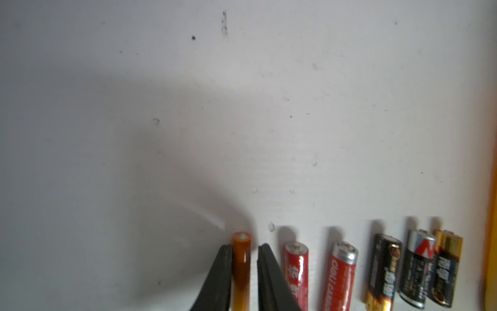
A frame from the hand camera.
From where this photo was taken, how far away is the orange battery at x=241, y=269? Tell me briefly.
The range from the camera to the orange battery at x=241, y=269 is 8.8 centimetres.

